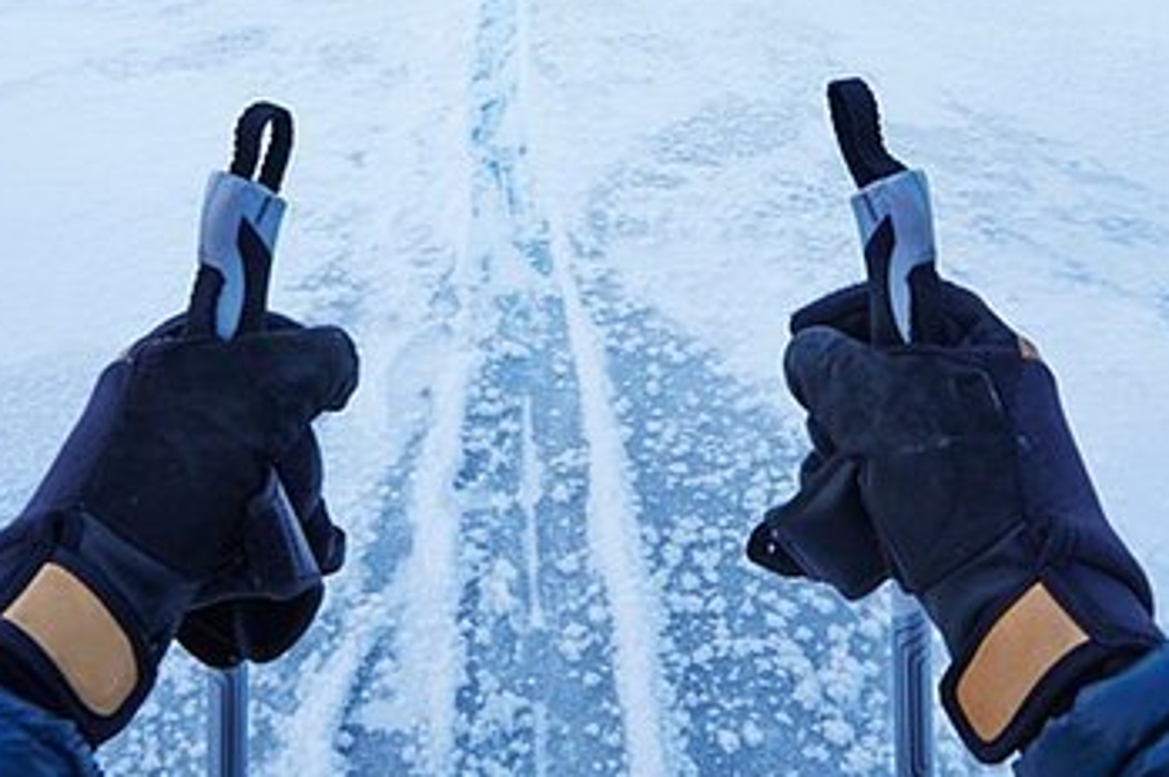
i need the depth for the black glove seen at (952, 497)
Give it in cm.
53.9 cm
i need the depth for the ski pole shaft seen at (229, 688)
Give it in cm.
55.5 cm
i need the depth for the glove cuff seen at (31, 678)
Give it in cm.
48.8 cm
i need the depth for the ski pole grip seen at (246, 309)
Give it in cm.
57.4 cm
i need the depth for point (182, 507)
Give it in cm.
54.9 cm
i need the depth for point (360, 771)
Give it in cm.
66.8 cm
